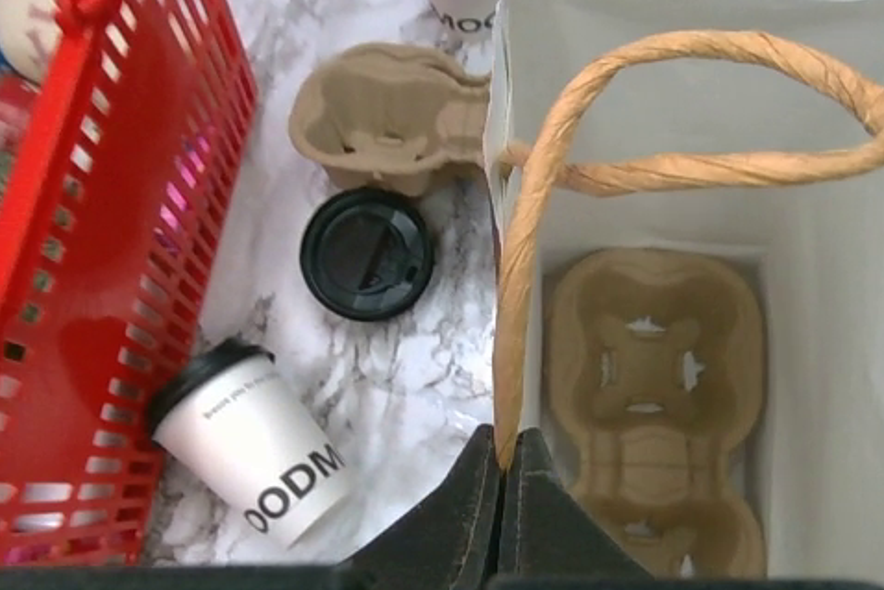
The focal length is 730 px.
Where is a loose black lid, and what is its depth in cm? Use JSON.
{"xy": [367, 252], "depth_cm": 51.6}
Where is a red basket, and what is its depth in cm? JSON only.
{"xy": [93, 233], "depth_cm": 35.6}
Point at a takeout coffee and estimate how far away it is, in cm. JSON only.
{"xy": [250, 450], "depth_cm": 42.8}
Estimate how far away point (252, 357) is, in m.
0.450
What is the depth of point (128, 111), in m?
0.372
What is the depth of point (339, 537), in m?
0.489
